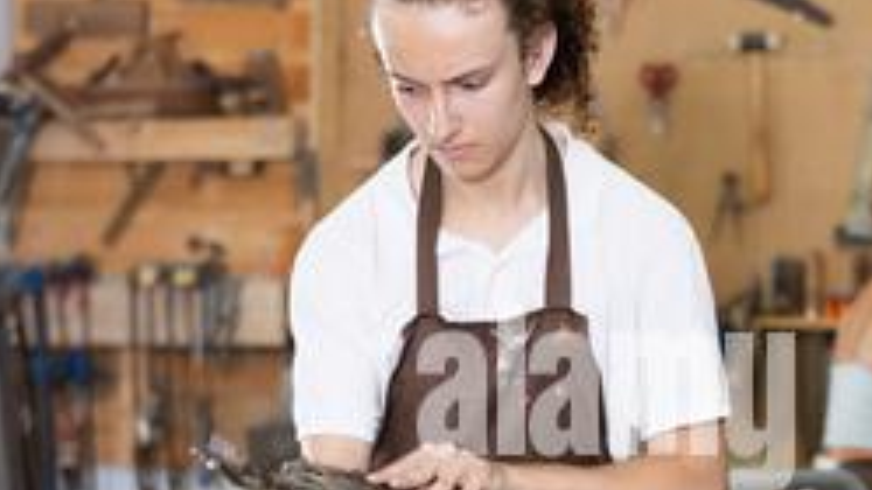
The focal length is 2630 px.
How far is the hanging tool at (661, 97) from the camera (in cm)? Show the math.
Edges: (658, 60), (658, 134)
Physical size parallel to the image plane: about 17.1 cm
Apparent size = 134 - 60 = 74 px
Depth = focal length * physical size / apparent size = 2630 * 17.1 / 74 = 607.7 cm
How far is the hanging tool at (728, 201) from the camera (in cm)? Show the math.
Edges: (732, 170), (718, 239)
Physical size parallel to the image plane: about 16.3 cm
Apparent size = sqrt((732 - 718)^2 + (239 - 170)^2) = 70 px
Depth = focal length * physical size / apparent size = 2630 * 16.3 / 70 = 612.4 cm
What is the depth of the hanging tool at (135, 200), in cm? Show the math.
Edges: (151, 162), (108, 248)
Physical size parallel to the image plane: about 23.9 cm
Apparent size = sqrt((151 - 108)^2 + (248 - 162)^2) = 96 px
Depth = focal length * physical size / apparent size = 2630 * 23.9 / 96 = 654.8 cm
